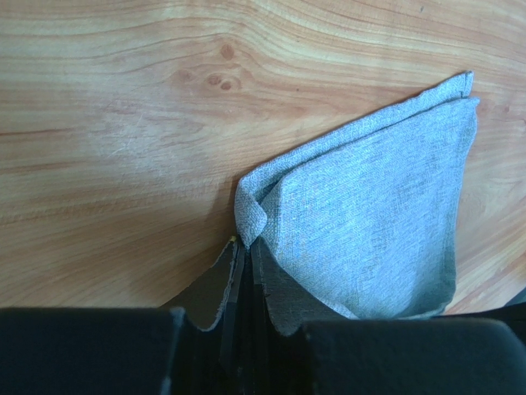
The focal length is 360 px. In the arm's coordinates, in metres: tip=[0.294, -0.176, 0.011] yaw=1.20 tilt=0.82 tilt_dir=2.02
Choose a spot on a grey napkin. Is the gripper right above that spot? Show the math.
Grey napkin: at (371, 206)
Going straight down, the gripper lands at: (238, 241)
Offset right in the picture ≈ 0.090 m
Offset up in the picture ≈ 0.000 m
Picture right, in the arm's axes = (cos(yaw), sin(yaw)) = (cos(1.20), sin(1.20)) = (0.362, 0.932)
Picture up, in the arm's axes = (-sin(yaw), cos(yaw)) = (-0.932, 0.362)
Move = offset right × picture right + offset up × picture up = 0.090 × (0.362, 0.932) + 0.000 × (-0.932, 0.362) = (0.033, 0.084) m
Target = tip + move = (0.294, -0.176) + (0.033, 0.084) = (0.327, -0.092) m
Distance to move = √(0.033² + 0.084²) = 0.090 m
Lined up (within 0.02 m)? 0.090 ≥ 0.02, so no
